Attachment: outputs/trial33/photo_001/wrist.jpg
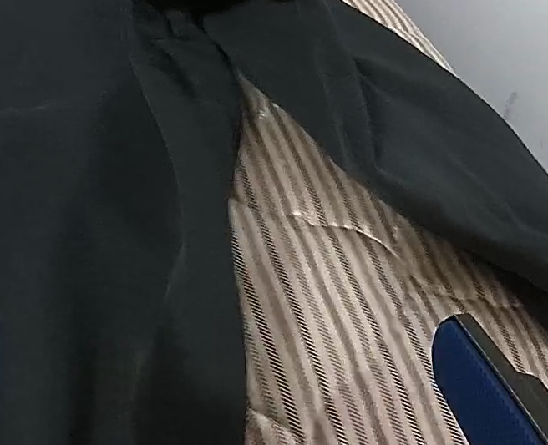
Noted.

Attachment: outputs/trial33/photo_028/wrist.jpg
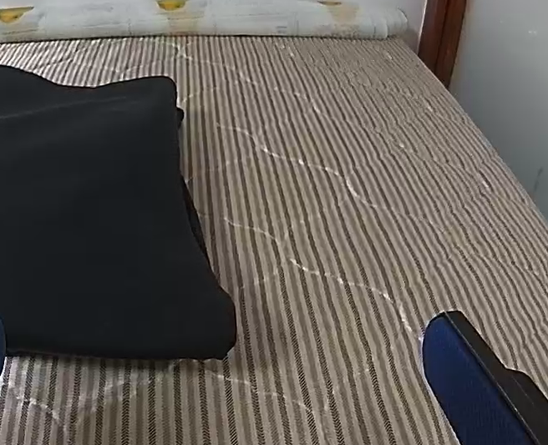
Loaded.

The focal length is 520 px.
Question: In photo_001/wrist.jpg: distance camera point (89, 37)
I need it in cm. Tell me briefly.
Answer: The z-distance from the camera to point (89, 37) is 29.7 centimetres.

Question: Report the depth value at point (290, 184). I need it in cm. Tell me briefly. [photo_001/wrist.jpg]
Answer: The range from the camera to point (290, 184) is 25.8 centimetres.

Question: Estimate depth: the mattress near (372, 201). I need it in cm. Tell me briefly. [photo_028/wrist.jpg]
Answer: From the lens, the mattress near (372, 201) is about 47.7 centimetres away.

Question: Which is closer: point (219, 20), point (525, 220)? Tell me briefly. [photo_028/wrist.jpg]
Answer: Between point (219, 20) and point (525, 220), the lens is nearest to point (525, 220).

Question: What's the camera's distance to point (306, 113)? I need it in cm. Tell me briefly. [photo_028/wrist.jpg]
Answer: Point (306, 113) is at a depth of 57.9 centimetres.

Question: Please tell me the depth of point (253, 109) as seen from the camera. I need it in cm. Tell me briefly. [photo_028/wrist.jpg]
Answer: The distance from the camera to point (253, 109) is 57.0 centimetres.

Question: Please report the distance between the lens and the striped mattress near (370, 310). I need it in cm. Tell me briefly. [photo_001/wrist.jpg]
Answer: The estimated depth of the striped mattress near (370, 310) from the camera is 21.9 centimetres.

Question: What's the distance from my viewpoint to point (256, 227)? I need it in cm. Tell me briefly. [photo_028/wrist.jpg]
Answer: Measured from the camera, point (256, 227) is 43.4 centimetres away.

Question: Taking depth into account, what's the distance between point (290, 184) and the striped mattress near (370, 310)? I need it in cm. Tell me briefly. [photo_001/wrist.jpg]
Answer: From point (290, 184) to the striped mattress near (370, 310) it is 7.7 centimetres.

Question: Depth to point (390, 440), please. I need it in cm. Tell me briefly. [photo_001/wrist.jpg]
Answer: Relative to the camera, point (390, 440) sits at a depth of 18.2 centimetres.

